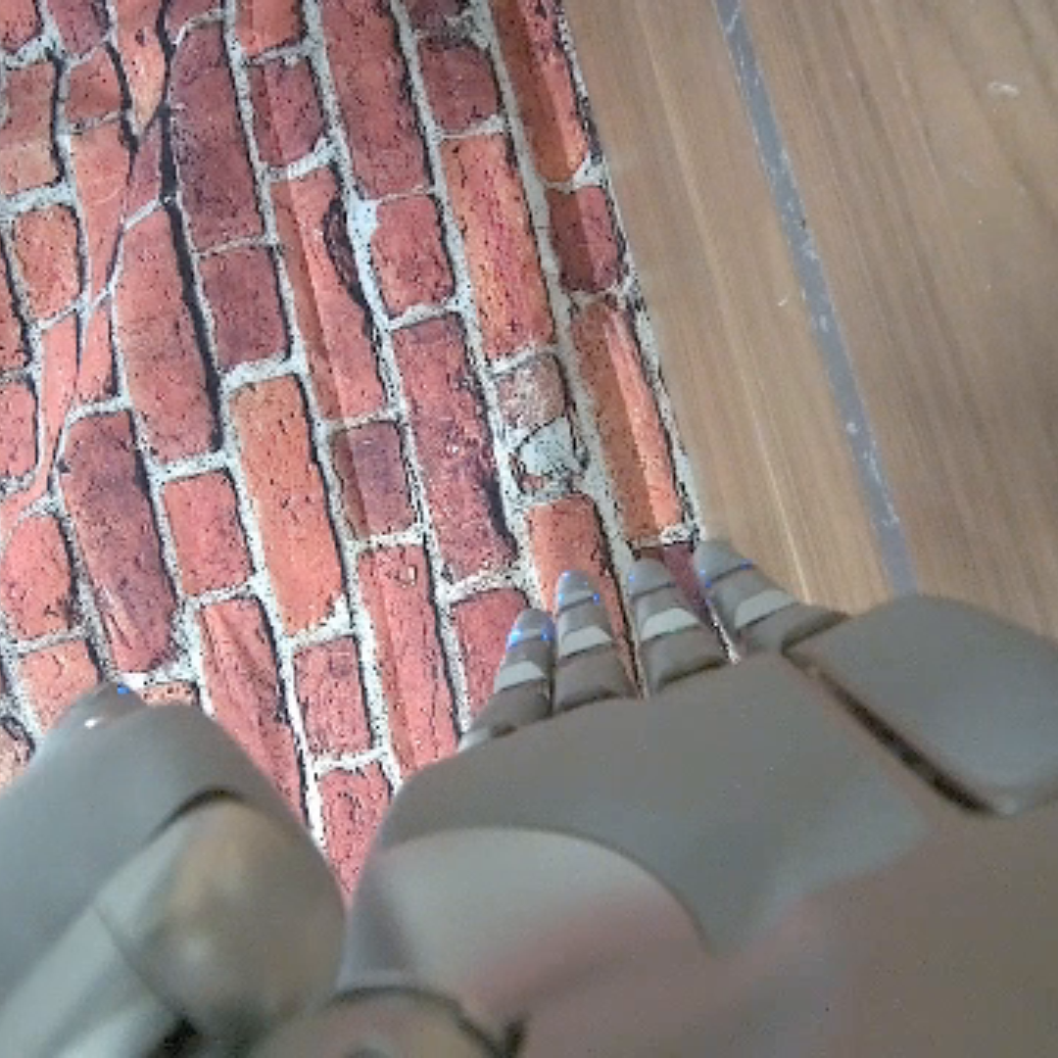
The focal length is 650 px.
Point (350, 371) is 23.7 centimetres above the table.
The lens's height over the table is 11.7 centimetres.
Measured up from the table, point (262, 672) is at 36.0 centimetres.
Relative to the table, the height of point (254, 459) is 32.4 centimetres.
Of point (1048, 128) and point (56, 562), point (56, 562) is higher.
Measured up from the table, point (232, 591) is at 36.7 centimetres.
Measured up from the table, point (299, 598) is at 31.8 centimetres.
